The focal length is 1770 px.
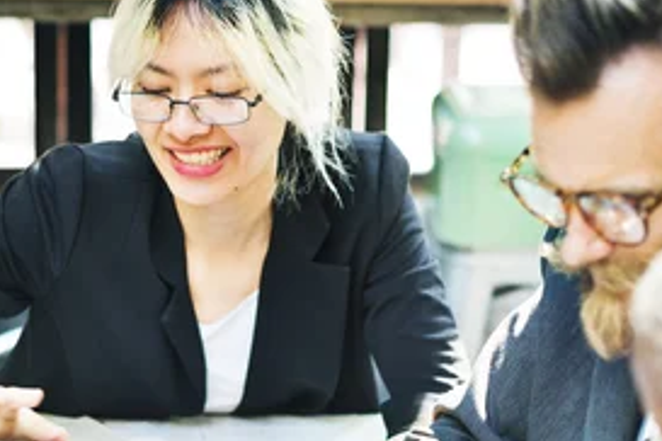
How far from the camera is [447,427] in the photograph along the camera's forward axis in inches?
72.3

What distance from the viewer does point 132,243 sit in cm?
224

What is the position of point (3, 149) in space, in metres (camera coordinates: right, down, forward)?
(-0.75, -0.17, 4.05)

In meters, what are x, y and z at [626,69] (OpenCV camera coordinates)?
(0.24, -0.12, 1.47)

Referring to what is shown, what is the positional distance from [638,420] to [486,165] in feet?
6.18

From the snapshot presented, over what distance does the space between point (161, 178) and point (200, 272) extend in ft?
0.44

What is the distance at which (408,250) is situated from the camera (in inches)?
90.6

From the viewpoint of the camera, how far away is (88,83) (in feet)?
13.2

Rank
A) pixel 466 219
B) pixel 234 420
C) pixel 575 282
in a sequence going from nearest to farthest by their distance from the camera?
1. pixel 575 282
2. pixel 234 420
3. pixel 466 219

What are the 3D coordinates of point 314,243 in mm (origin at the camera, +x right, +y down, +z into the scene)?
(-22, 29, 2264)

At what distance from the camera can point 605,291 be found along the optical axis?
5.01 ft

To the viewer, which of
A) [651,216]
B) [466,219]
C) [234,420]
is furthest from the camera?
[466,219]

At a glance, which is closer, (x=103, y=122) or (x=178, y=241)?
(x=178, y=241)

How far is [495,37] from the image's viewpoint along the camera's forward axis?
4142 millimetres

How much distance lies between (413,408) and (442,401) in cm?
22

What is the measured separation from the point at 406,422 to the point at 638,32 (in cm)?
77

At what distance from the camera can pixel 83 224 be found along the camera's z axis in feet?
7.42

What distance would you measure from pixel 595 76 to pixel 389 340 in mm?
833

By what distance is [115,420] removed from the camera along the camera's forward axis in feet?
6.87

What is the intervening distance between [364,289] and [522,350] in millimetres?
558

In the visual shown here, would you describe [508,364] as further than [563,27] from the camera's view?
Yes

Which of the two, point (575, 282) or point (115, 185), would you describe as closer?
point (575, 282)

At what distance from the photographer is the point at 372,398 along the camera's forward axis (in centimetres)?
241
